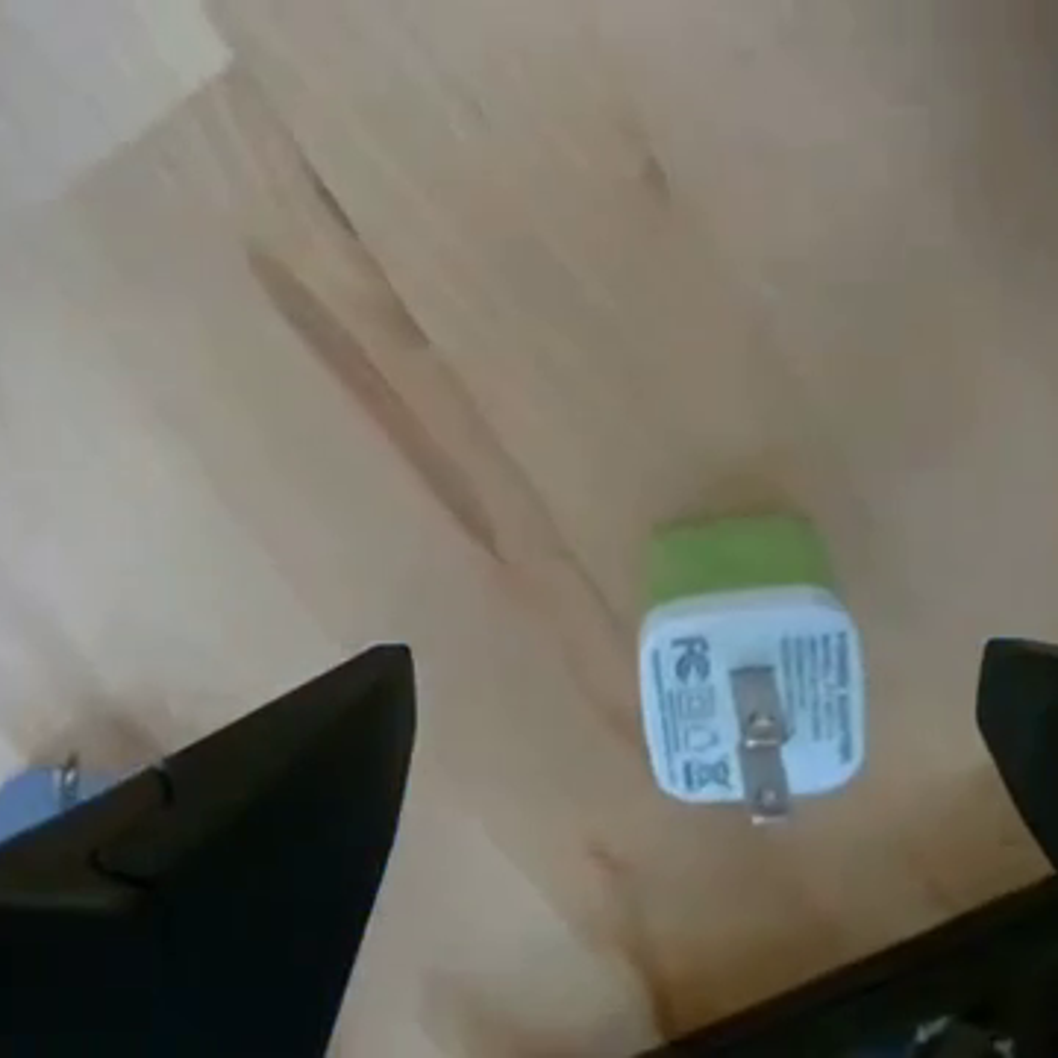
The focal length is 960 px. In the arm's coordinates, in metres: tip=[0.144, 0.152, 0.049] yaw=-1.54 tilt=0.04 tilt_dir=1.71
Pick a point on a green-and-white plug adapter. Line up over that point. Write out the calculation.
Green-and-white plug adapter: pixel (750, 662)
Spot straight below the gripper: (700, 564)
Offset right in the image: about 0.007 m
Offset up in the image: about -0.011 m
Image right, in the arm's axes = (cos(yaw), sin(yaw)) = (cos(-1.54), sin(-1.54)) = (0.031, -1.000)
Image up, in the arm's axes = (-sin(yaw), cos(yaw)) = (1.000, 0.031)
Move = offset right * image right + offset up * image up = 0.007 * (0.031, -1.000) + (-0.011) * (1.000, 0.031) = (-0.011, -0.007) m
New position = tip + move = (0.144, 0.152) + (-0.011, -0.007) = (0.133, 0.145) m
Distance to move = sqrt((-0.011)^2 + (-0.007)^2) = 0.013 m
Lined up before moving (within 0.02 m)? 0.013 < 0.02, so yes
